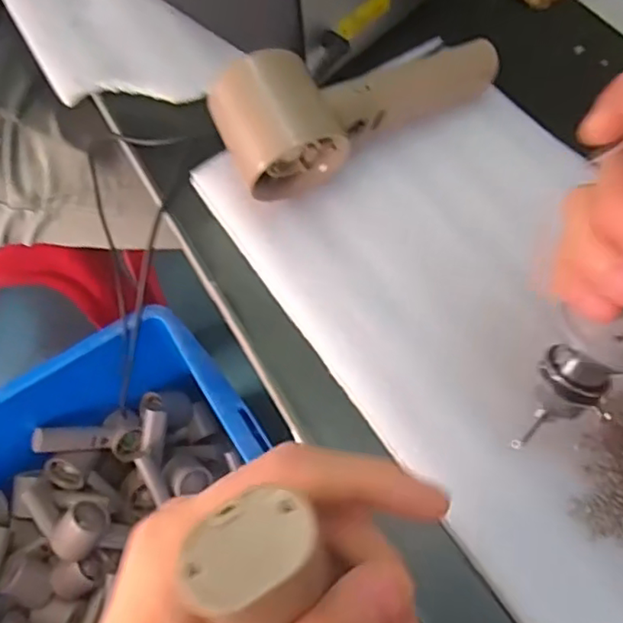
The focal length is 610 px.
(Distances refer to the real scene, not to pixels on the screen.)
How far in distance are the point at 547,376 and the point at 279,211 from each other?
0.168 meters

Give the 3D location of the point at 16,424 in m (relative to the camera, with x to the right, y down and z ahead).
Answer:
(-0.376, 0.144, 0.777)

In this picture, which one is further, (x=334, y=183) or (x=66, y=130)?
(x=66, y=130)

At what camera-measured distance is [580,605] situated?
0.792 feet

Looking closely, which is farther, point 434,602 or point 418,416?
point 418,416

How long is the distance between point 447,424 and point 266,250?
0.132m

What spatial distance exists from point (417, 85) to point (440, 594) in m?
0.261

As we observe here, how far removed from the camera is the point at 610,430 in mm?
270

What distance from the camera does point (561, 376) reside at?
0.748 ft

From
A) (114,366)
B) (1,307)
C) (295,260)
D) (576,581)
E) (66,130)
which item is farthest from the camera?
(1,307)

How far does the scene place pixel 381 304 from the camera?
11.99 inches

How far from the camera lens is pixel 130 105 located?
39.0cm

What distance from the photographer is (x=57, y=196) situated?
0.606m

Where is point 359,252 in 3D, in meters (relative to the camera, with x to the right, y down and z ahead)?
(0.025, -0.031, 0.319)

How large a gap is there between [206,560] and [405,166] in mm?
254

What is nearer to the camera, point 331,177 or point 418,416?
point 418,416

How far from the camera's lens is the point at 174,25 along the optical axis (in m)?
0.412

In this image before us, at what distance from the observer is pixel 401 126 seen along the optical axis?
1.144ft

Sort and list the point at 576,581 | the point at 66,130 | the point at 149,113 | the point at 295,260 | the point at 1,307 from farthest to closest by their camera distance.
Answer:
the point at 1,307, the point at 66,130, the point at 149,113, the point at 295,260, the point at 576,581

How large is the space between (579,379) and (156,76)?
31.1 centimetres

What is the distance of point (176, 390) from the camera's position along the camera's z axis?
2.993ft

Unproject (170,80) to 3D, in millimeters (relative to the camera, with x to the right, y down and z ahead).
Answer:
(-89, -147, 387)

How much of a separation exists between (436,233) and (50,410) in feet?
2.139
